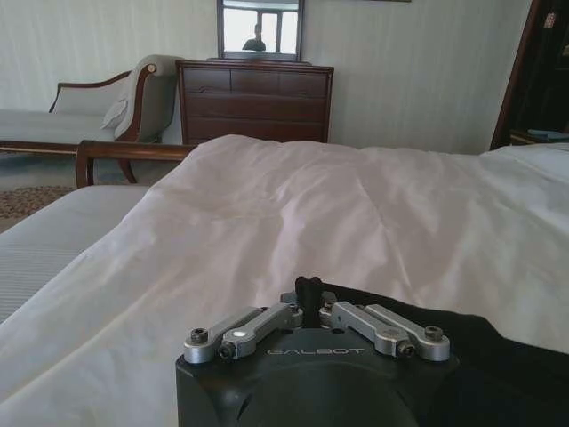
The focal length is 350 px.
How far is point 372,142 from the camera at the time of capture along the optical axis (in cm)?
326.8

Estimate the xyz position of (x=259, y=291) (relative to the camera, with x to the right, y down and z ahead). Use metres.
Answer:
(-0.035, 0.094, 0.451)

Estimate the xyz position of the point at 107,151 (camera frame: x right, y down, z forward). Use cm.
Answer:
(-67.4, -25.1, 131.4)

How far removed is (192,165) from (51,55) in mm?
3011

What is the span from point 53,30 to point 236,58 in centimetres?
155.7

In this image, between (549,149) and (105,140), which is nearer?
(549,149)

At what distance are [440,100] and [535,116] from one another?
2.503 feet

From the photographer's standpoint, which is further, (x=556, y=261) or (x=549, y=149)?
(x=549, y=149)

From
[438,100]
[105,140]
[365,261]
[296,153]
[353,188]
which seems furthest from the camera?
[438,100]

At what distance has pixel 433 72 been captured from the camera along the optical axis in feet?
9.90

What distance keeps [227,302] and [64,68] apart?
3504mm

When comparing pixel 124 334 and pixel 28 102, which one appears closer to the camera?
pixel 124 334

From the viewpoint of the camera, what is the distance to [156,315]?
15.22 inches

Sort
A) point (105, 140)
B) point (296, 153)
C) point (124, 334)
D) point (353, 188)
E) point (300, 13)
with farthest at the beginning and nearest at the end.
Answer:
point (300, 13) → point (105, 140) → point (296, 153) → point (353, 188) → point (124, 334)

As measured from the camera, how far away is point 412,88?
307.4 centimetres

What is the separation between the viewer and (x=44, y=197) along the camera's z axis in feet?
7.53

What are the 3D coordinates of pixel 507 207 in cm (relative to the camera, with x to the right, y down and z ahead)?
(49.0, -2.3, 77.3)

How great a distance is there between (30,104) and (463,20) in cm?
383.5

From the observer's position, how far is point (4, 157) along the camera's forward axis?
304.5cm

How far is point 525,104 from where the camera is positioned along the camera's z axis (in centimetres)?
291.0

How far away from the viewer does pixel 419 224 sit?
666 mm

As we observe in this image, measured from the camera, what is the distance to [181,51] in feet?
9.75

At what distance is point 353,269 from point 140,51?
3.19 meters
